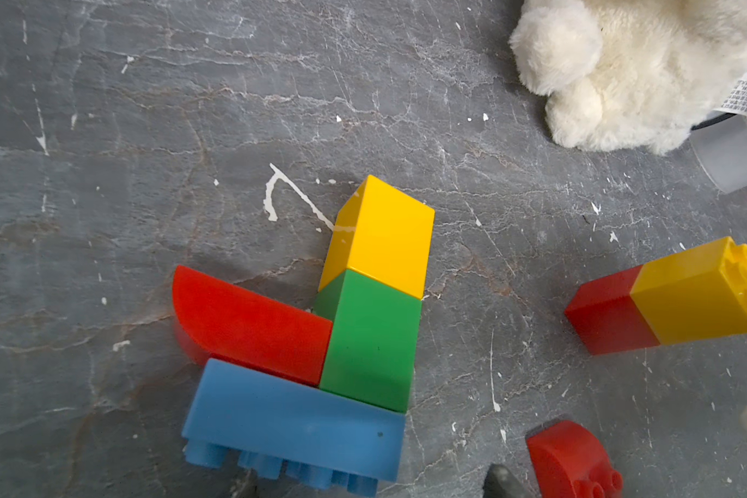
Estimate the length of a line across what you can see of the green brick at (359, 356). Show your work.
Actual span ≈ 3.8 cm
Opposite edges: (352, 398), (373, 280)
Span in the image = sqrt((373 - 352)^2 + (398 - 280)^2) = 120 px
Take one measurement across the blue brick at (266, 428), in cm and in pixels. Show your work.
Actual span ≈ 6.3 cm
Opposite edges: (191, 407), (398, 467)
Span in the image = sqrt((398 - 191)^2 + (467 - 407)^2) = 216 px
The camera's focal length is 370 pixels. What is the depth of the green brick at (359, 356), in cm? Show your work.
Depth = focal length * actual span / span in the image = 370 * 3.8 / 120 = 11.7 cm
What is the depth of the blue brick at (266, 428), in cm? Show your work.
Depth = focal length * actual span / span in the image = 370 * 6.3 / 216 = 10.8 cm
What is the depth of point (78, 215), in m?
0.12
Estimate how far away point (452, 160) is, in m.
0.21
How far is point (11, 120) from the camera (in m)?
0.12
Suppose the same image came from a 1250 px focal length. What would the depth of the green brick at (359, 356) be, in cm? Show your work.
Depth = focal length * actual span / span in the image = 1250 * 3.8 / 120 = 39.6 cm
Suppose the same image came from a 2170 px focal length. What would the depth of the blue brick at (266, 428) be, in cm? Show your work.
Depth = focal length * actual span / span in the image = 2170 * 6.3 / 216 = 63.3 cm
